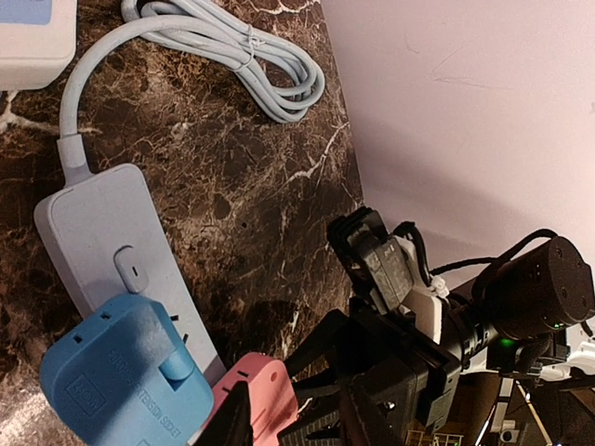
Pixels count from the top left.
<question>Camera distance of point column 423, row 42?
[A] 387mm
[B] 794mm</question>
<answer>A</answer>
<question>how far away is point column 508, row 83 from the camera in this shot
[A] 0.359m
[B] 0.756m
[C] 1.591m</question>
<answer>A</answer>
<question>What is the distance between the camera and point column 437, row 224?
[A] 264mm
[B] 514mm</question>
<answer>B</answer>
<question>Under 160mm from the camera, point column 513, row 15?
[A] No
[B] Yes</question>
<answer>A</answer>
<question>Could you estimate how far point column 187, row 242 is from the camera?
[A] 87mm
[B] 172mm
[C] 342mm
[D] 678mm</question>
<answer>B</answer>
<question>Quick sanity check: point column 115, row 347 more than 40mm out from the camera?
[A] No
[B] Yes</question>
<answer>B</answer>
